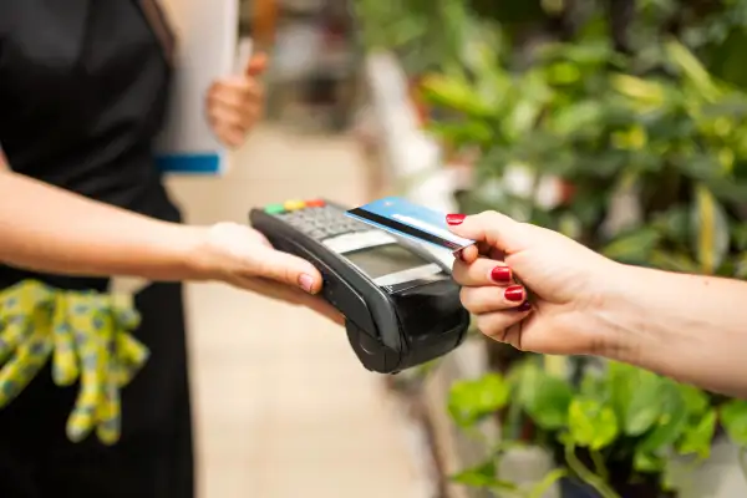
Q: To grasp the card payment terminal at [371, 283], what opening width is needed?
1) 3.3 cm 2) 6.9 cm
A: 2
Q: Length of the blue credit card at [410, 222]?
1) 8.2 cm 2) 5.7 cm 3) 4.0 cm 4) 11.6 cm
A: 1
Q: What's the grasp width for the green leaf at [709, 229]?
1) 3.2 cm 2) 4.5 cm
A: 1
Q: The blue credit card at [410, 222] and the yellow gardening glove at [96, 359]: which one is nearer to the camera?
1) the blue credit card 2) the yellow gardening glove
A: 1
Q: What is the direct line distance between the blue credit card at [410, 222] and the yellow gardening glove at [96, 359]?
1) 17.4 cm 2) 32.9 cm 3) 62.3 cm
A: 2
